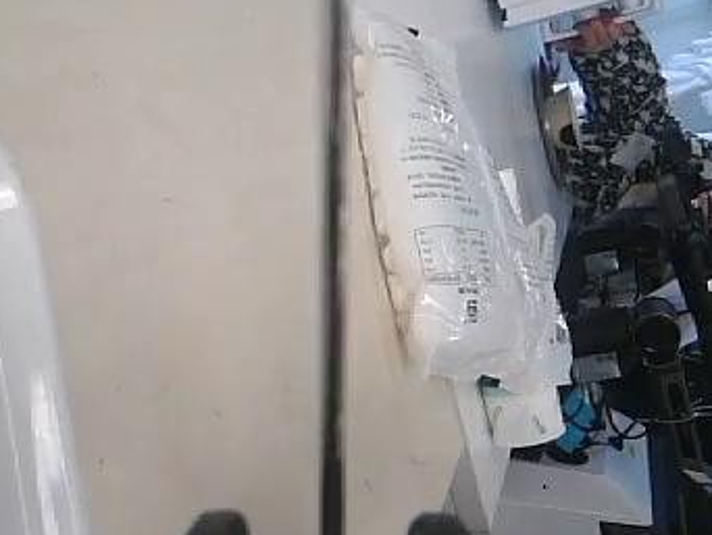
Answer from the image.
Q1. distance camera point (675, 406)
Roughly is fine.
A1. Around 57 in

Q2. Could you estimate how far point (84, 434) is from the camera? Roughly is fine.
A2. Around 13 in

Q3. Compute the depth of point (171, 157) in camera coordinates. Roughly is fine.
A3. Around 18 in

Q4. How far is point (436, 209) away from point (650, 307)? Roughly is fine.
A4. Around 32 in

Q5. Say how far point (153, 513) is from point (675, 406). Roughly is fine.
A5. Around 47 in

